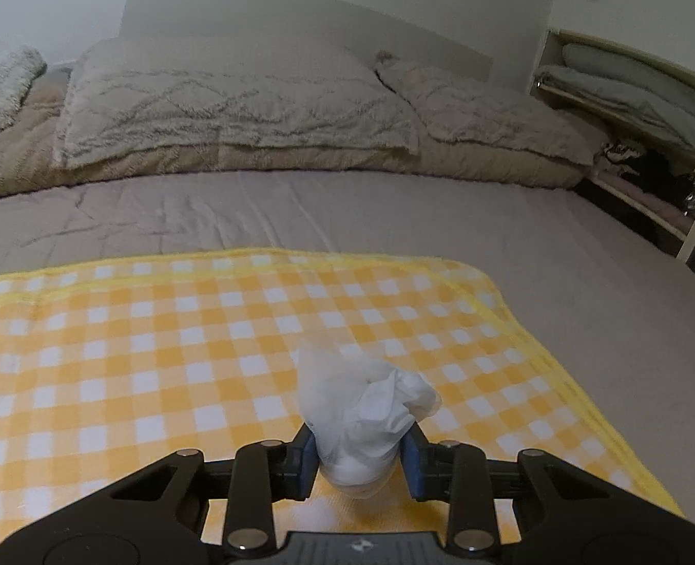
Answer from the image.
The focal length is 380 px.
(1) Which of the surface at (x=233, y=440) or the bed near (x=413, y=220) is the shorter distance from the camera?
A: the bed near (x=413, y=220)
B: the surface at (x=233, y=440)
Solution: B
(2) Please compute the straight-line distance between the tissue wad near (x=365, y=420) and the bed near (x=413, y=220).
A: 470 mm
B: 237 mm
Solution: A
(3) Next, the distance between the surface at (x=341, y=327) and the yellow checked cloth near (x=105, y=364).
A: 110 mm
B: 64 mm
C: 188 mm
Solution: C
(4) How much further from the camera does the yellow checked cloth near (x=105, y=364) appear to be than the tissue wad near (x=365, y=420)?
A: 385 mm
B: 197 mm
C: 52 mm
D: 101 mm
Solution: D
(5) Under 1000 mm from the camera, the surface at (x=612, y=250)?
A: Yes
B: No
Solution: A
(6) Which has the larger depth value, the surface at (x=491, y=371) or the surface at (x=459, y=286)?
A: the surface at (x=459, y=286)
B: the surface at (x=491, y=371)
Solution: A
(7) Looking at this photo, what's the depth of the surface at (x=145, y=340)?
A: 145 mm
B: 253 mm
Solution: B
